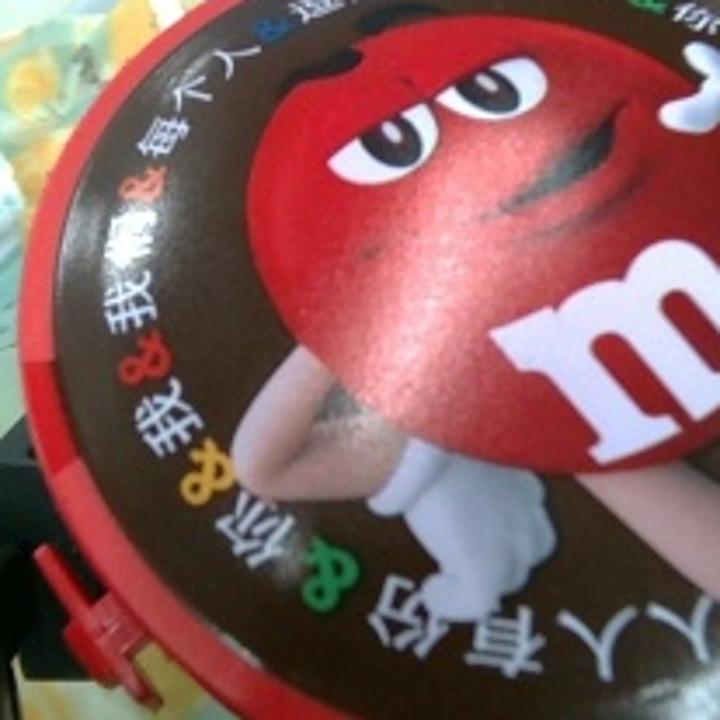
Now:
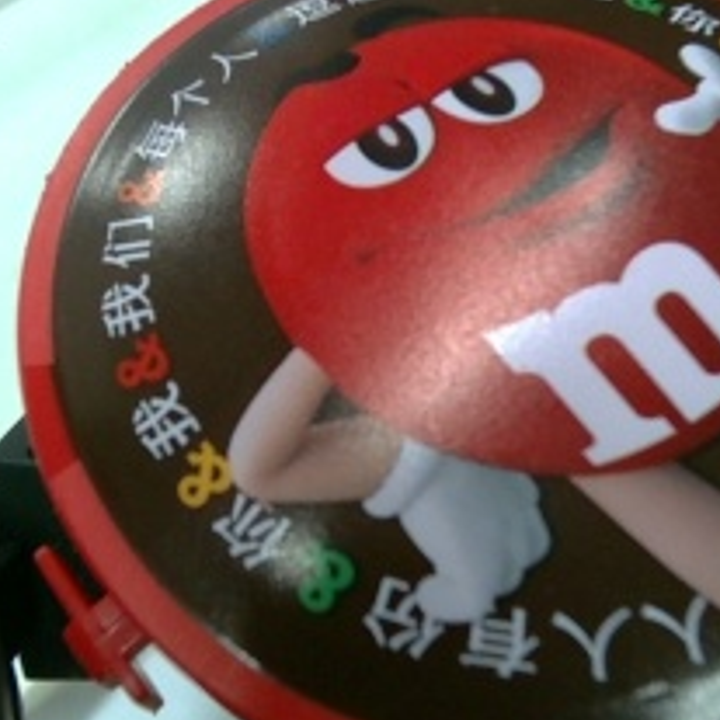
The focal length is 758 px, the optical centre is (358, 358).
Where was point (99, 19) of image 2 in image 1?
out of view
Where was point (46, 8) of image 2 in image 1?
out of view
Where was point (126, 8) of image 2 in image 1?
out of view
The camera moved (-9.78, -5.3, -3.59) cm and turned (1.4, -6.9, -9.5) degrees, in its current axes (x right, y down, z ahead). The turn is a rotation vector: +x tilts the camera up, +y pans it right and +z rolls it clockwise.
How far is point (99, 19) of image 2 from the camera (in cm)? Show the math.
Match in image 1: out of view, so can't triangulate
Depth by eye ≈ 29.9 cm
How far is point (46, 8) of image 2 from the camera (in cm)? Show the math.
Match in image 1: out of view, so can't triangulate
Depth by eye ≈ 29.8 cm
